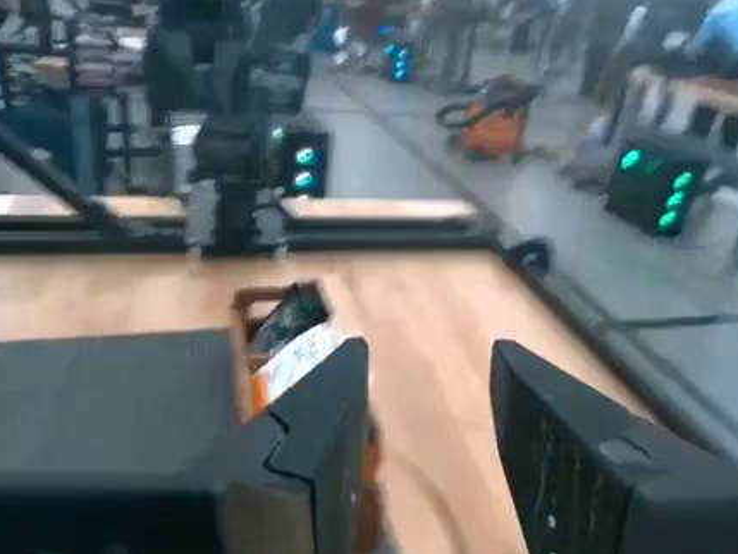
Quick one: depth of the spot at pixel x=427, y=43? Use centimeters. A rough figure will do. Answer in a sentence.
The depth of the spot at pixel x=427, y=43 is 483 cm.

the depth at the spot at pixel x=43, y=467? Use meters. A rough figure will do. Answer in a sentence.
In this image, the depth of the spot at pixel x=43, y=467 is roughly 0.39 m.

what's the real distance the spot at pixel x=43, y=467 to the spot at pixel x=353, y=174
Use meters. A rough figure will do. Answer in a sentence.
Measured in 3D, the distance from the spot at pixel x=43, y=467 to the spot at pixel x=353, y=174 is 3.38 m.

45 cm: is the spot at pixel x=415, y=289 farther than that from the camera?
Yes.

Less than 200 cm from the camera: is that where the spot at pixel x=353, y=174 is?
No.

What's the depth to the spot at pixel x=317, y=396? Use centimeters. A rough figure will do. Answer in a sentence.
The spot at pixel x=317, y=396 has a depth from the camera of 8 cm.

